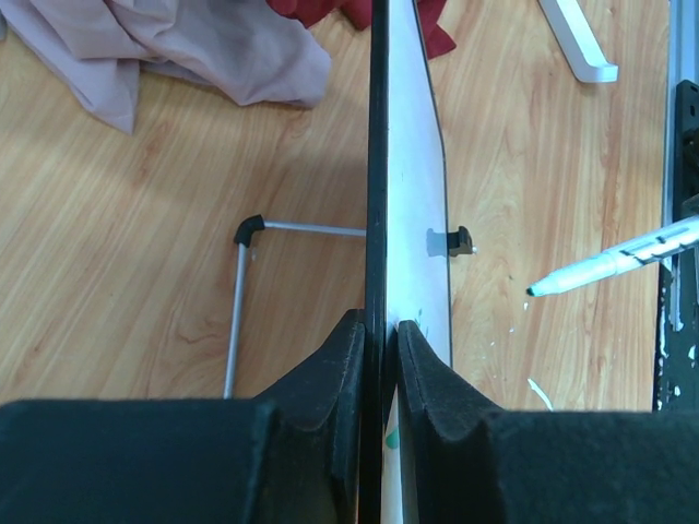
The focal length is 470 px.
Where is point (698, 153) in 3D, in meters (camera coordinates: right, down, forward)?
(0.369, -0.115, 0.470)

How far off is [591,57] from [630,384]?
324mm

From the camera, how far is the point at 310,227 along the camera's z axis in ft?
1.130

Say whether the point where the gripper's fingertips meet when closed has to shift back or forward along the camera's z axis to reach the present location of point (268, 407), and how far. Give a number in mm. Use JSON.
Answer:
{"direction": "back", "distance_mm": 111}

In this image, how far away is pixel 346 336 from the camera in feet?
0.395

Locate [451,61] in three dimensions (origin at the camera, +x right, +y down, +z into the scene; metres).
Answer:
(0.096, -0.187, 0.436)

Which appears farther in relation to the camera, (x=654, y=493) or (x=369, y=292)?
(x=369, y=292)

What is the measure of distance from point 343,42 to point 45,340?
0.314m

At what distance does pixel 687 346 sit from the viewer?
0.410 metres

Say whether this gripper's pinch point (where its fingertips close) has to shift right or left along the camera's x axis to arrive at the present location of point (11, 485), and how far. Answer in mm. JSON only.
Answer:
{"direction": "left", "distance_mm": 32}

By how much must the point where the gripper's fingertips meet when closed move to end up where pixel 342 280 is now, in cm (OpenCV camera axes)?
(-1.5, -0.7, 19.2)

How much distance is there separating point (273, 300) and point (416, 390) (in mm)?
245

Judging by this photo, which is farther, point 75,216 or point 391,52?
point 75,216

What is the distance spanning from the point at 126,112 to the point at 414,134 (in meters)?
0.215

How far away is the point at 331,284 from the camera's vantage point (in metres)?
0.337

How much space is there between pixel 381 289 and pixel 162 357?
21.1 cm

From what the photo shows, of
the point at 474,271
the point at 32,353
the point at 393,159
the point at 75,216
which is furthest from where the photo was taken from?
the point at 474,271

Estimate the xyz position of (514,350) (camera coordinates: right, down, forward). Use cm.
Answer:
(13.0, 7.0, 36.1)

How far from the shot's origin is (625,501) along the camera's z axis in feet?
0.095

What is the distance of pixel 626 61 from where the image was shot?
0.512m

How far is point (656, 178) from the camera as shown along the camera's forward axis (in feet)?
1.536

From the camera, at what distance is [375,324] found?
0.125 m

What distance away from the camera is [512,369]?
14.01 inches

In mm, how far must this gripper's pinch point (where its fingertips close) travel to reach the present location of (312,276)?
190

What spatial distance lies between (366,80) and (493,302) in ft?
0.702

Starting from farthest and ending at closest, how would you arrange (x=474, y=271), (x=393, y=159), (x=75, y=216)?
(x=474, y=271) > (x=75, y=216) > (x=393, y=159)

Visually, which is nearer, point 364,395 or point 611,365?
point 364,395
